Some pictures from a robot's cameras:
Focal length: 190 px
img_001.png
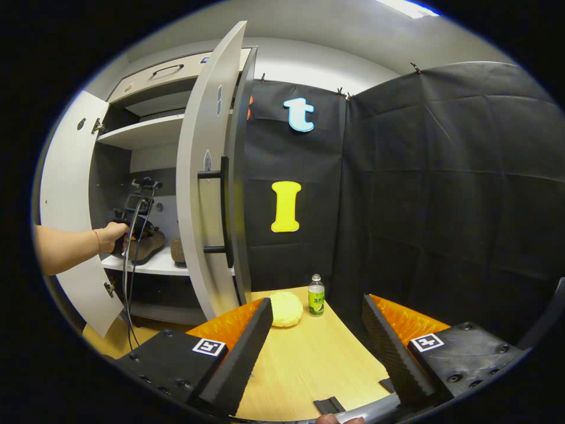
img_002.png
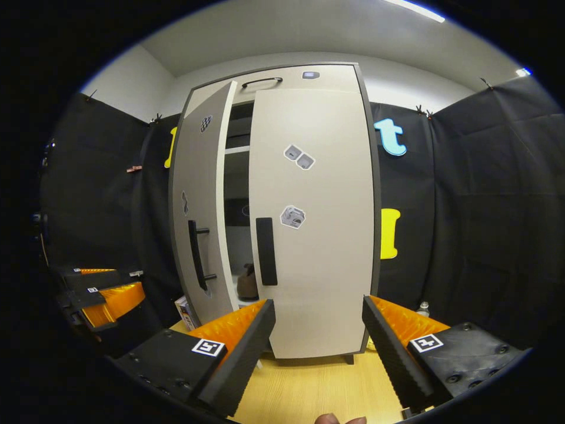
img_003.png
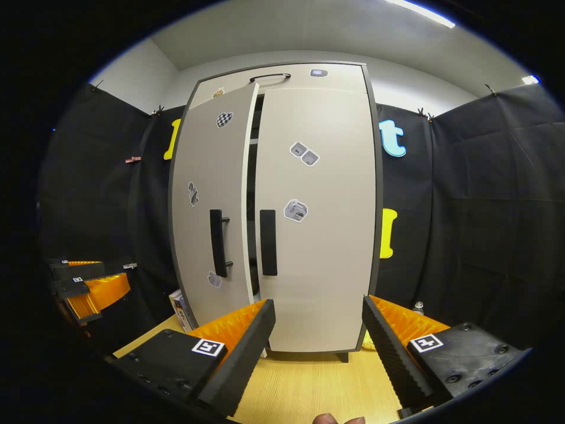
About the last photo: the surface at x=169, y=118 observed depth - 0.988 m
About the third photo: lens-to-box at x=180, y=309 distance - 0.563 m
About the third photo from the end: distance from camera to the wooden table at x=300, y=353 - 0.480 m
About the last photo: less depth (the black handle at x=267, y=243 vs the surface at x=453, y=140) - The black handle at x=267, y=243
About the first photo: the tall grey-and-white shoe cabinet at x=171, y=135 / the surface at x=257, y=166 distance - 0.588 m
